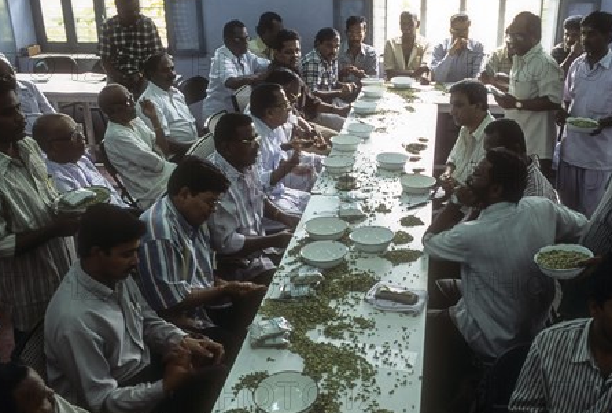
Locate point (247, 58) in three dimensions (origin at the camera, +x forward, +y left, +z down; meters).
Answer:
(6.60, 0.62, -1.59)

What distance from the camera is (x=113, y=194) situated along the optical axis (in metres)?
3.83

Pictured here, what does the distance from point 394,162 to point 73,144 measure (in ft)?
6.97

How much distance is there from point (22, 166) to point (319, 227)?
1549 millimetres

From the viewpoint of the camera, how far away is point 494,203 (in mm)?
2853

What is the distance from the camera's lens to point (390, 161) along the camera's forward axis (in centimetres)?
436

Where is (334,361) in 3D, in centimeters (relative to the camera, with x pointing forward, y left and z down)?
(239, -11, 61)

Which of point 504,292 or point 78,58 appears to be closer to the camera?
point 504,292

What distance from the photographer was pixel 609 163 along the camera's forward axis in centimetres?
487

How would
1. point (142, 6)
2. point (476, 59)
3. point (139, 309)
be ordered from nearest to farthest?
point (139, 309)
point (476, 59)
point (142, 6)

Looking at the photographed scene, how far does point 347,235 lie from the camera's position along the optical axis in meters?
3.40

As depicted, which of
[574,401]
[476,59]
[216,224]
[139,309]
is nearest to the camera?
[574,401]

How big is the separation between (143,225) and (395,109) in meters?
3.84

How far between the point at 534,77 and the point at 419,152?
46.6 inches

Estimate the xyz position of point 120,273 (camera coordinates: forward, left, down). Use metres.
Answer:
(2.39, 0.72, 0.26)

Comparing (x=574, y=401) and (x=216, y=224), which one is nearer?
(x=574, y=401)

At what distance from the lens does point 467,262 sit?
113 inches

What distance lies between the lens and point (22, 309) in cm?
317

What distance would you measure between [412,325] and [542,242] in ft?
2.54

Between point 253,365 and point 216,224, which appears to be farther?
point 216,224

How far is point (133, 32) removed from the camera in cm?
635

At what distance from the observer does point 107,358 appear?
247cm

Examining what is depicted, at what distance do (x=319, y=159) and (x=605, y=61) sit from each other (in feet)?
7.88
